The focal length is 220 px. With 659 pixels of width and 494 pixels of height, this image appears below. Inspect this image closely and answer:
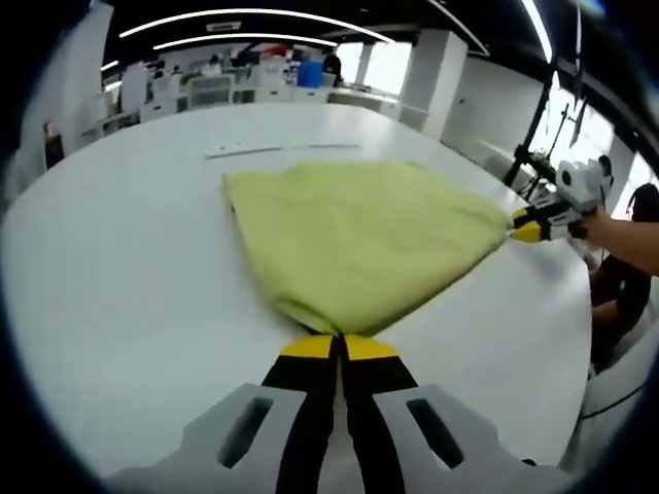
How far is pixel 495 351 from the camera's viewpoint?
12.6 centimetres

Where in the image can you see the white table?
(113, 288)

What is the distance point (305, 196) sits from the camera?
21.0 cm

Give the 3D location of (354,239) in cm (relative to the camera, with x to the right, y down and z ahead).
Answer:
(1.3, -0.3, 17.3)

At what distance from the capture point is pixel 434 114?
3299mm

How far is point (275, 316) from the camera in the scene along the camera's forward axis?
0.423 ft

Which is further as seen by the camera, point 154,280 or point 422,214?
point 422,214

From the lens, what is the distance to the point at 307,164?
26.3 cm

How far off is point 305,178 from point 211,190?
0.111 metres

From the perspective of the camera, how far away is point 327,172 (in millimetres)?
254

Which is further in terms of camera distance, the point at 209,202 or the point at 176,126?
the point at 176,126

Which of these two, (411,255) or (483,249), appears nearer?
(411,255)

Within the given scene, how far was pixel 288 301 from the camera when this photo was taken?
12.6 cm

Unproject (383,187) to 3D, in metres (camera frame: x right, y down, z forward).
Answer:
(0.053, -0.064, 0.246)

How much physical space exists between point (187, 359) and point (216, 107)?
2.883 feet

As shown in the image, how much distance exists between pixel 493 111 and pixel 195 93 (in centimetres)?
483.4

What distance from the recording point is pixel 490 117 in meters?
3.040

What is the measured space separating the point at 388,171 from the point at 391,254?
16.1 centimetres
